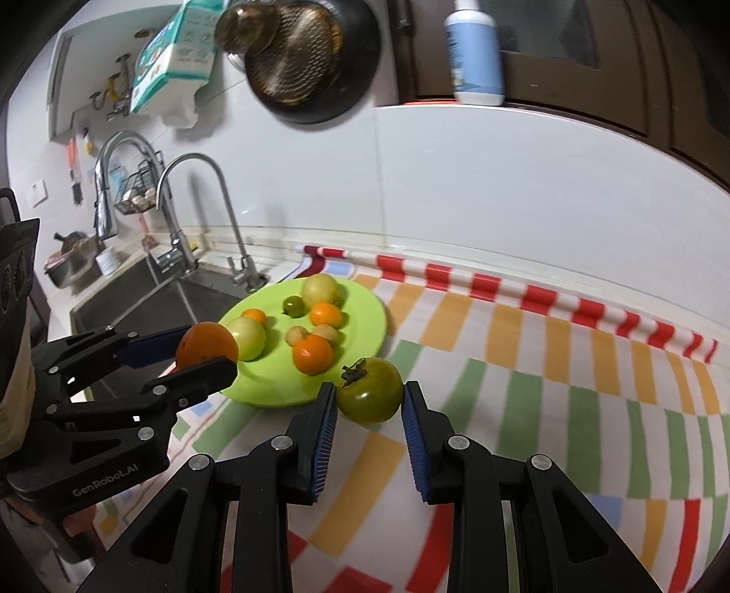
[request] How far is the checked cloth located at (525, 365) from the green tomato located at (371, 390)?
[reply] 22.9 cm.
[request] What's the range from the camera to the checked cloth located at (525, 365)?
[reply] 26.1 cm.
[request] I want to know how far the spot at (217, 111) is from the camera.
[reply] 38.2 cm.
[request] Work out how far the spot at (151, 299) is from the camera's viewpoint.
[reply] 51.3 cm.
[request] please estimate depth for the spot at (404, 129)
[reply] 29.1 cm.
[request] Depth reading at the spot at (331, 231)?
[reply] 44.4 cm.
[request] Between the green tomato located at (371, 390) and the spot at (519, 448), which is at greater depth?
[reply] The spot at (519, 448).
